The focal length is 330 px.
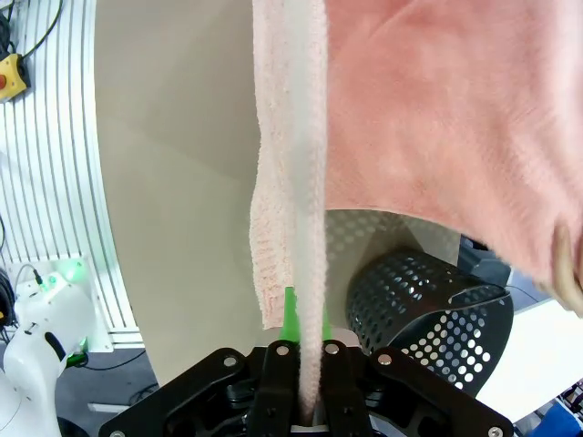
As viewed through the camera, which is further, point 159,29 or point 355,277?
point 355,277

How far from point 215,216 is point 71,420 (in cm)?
218.9

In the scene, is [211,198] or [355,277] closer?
[211,198]

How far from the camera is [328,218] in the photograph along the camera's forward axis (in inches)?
19.96

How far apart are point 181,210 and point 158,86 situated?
0.185m

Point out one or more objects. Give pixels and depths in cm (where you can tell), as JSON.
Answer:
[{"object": "towel", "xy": [306, 208]}, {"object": "basket", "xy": [418, 301], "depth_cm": 36.6}]

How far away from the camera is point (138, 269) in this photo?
47.8 cm

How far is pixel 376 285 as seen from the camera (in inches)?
18.54

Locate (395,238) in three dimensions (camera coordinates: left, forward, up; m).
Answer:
(-0.175, 0.538, -0.026)

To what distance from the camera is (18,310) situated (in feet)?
1.654

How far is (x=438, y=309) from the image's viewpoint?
329 mm

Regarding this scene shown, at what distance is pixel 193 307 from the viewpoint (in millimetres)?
511

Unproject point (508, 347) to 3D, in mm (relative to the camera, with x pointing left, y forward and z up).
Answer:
(-582, 706, -333)

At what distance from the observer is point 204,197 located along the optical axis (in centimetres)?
46.6

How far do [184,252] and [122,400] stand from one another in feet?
5.499

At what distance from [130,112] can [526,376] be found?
124.0 centimetres

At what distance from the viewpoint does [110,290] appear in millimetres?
620

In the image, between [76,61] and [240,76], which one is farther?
[76,61]
